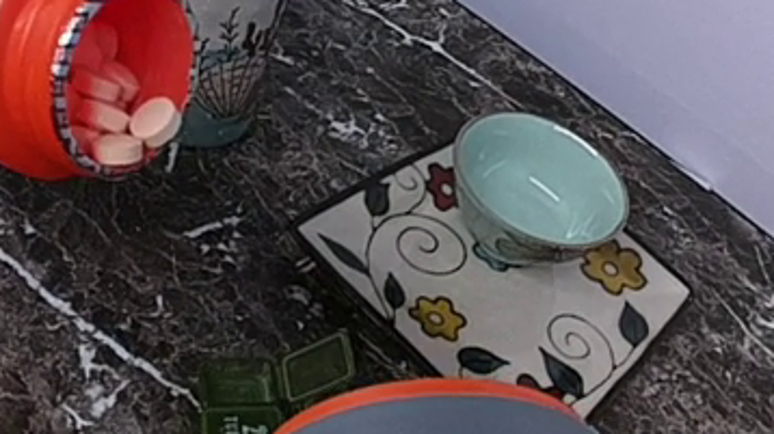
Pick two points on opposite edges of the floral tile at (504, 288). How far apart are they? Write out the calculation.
Real size ≈ 21.9 cm
Edges: (330, 203), (639, 355)
Size in the image = √((639 - 330)² + (355 - 203)²) = 344 px
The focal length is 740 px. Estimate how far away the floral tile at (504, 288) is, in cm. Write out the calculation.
Distance from the camera = focal length × real size / size in the image = 740 × 21.9 / 344 = 47.1 cm
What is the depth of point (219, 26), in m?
0.420
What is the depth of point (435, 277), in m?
0.455
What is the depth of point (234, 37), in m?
0.430
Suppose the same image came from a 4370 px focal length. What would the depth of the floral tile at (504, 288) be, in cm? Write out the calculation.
Distance from the camera = focal length × real size / size in the image = 4370 × 21.9 / 344 = 278.2 cm
